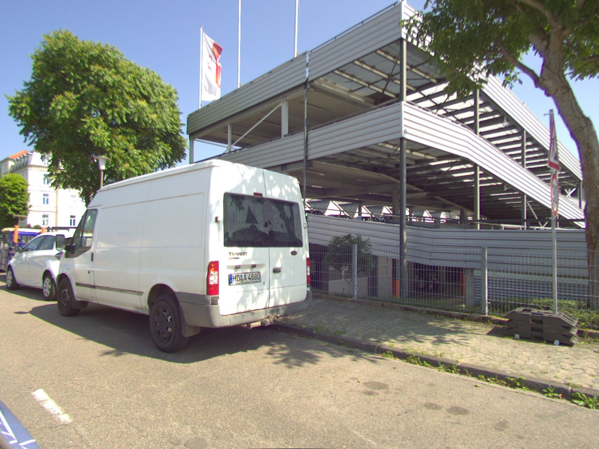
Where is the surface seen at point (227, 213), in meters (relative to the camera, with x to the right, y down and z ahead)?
(-0.83, -0.12, 4.33)

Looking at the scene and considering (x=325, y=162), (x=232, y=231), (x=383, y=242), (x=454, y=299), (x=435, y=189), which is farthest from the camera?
(x=454, y=299)

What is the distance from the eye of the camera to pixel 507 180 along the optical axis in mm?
16604

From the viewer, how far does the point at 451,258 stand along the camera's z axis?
35.7ft

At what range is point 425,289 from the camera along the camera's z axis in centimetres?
2843

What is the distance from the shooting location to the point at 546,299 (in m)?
9.00

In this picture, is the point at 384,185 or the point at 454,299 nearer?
the point at 384,185

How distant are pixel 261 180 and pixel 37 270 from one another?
273 inches

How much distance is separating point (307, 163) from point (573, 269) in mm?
8947

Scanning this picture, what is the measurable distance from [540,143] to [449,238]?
1284cm

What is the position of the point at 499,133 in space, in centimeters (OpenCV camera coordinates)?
(1036, -456, 1945)

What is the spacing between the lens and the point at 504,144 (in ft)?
66.7

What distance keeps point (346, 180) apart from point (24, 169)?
72590 millimetres

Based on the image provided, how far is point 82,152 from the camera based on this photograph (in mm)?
19167

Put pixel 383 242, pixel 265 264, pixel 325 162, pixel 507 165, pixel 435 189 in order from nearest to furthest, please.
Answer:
pixel 265 264 < pixel 383 242 < pixel 325 162 < pixel 507 165 < pixel 435 189

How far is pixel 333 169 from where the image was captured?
51.8 ft

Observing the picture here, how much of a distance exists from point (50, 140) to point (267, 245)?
20.2 meters

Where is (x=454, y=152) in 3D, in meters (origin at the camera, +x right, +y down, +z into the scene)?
(5.57, -2.52, 13.47)

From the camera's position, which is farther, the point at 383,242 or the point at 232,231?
the point at 383,242

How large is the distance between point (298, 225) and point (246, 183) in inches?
43.5

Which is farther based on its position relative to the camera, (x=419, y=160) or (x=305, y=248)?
(x=419, y=160)

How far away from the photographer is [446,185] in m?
18.6

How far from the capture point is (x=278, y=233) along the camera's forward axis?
502 cm
